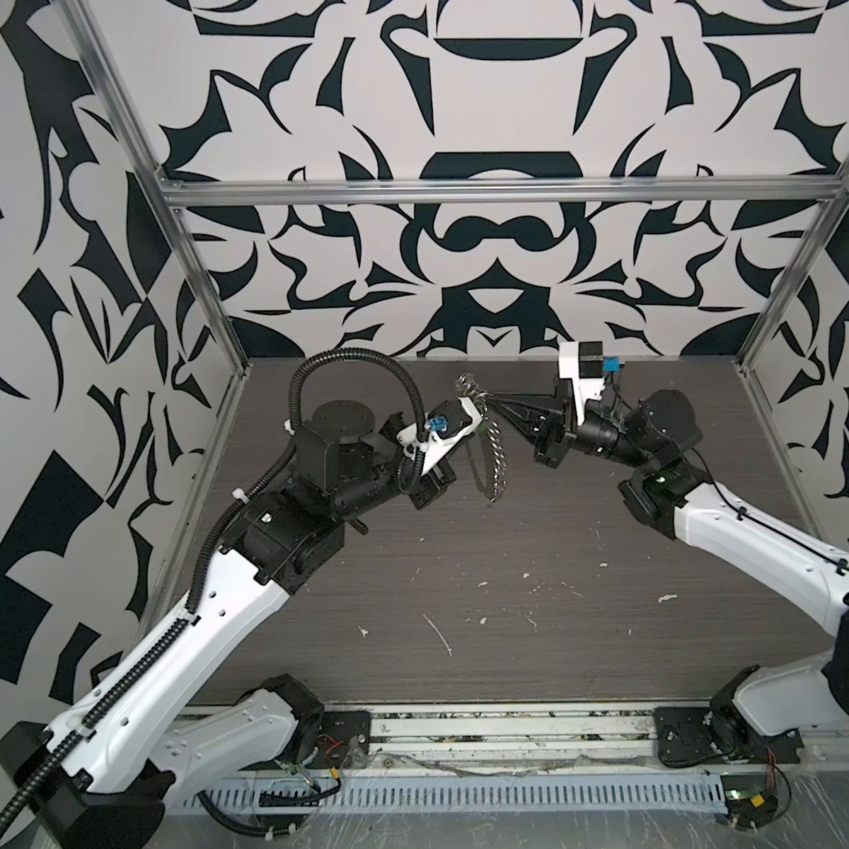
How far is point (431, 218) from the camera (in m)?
1.014
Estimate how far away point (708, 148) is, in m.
0.907
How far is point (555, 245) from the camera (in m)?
1.058
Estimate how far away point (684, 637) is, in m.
0.849
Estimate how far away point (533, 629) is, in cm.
85.6
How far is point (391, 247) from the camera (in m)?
1.052
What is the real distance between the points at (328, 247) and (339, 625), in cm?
69.4
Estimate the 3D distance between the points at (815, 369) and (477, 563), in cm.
75.3
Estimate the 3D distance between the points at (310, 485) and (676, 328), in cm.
98.0
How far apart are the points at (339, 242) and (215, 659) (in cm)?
79.7
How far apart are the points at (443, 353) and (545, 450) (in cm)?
67.3
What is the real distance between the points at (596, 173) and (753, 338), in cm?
55.7
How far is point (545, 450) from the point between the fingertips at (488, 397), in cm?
9.0
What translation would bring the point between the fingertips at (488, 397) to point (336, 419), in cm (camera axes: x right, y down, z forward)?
-14.3, 2.4, -14.1
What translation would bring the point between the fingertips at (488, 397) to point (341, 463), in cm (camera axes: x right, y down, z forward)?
-13.8, 6.3, -14.3
